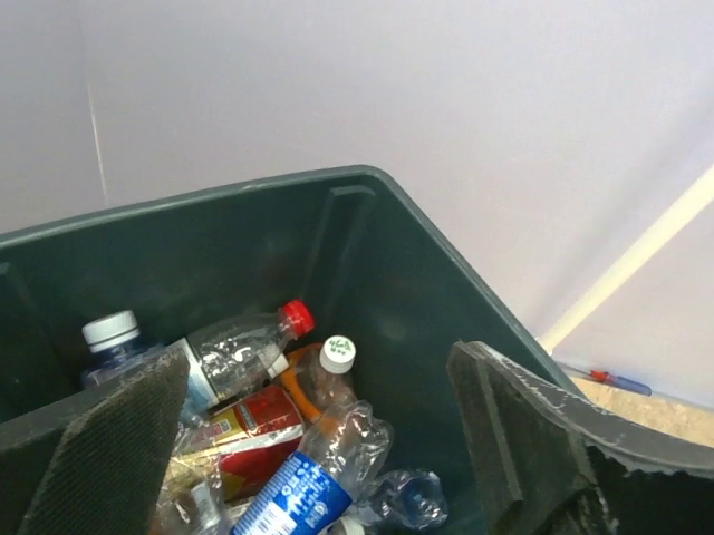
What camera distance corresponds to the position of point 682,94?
0.46m

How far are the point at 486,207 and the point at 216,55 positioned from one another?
35.4cm

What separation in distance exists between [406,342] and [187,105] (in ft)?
1.23

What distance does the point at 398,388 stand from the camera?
0.42 m

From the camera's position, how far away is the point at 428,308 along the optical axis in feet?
1.22

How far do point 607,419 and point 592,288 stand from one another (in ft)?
1.88

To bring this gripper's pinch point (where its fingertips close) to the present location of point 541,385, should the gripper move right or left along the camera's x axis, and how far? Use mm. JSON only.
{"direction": "right", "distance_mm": 50}

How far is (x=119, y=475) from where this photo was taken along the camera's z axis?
9.9cm

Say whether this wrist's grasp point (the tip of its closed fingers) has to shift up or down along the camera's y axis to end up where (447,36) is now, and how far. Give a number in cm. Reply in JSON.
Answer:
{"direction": "up", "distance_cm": 24.6}

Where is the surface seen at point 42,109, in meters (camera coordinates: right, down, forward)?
(-0.322, -0.161, 0.486)

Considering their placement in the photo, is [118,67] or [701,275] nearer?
[118,67]

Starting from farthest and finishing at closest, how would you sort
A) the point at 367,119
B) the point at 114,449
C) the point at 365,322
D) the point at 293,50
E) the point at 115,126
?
1. the point at 115,126
2. the point at 367,119
3. the point at 293,50
4. the point at 365,322
5. the point at 114,449

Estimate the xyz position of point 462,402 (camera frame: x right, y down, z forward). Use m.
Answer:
(0.031, 0.040, 0.140)

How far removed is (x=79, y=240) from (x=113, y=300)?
0.210 feet

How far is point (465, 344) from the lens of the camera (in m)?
0.14

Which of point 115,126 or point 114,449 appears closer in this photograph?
point 114,449

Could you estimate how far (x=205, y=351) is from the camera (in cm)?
39.1

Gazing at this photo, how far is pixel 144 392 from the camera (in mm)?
112

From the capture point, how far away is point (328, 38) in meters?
0.47

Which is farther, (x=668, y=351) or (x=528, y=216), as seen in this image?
(x=668, y=351)

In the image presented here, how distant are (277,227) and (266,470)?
201 mm

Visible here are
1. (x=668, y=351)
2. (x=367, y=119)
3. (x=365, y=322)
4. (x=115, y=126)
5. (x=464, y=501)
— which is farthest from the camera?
(x=668, y=351)

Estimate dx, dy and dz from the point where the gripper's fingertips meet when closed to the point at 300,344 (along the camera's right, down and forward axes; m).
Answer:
(-0.049, 0.054, 0.345)

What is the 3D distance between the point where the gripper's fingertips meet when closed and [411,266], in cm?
23.6

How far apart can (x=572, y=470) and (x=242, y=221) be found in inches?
12.07

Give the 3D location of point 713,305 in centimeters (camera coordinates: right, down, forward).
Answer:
(48.6, 5.3, 64.8)

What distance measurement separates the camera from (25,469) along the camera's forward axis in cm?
6.9
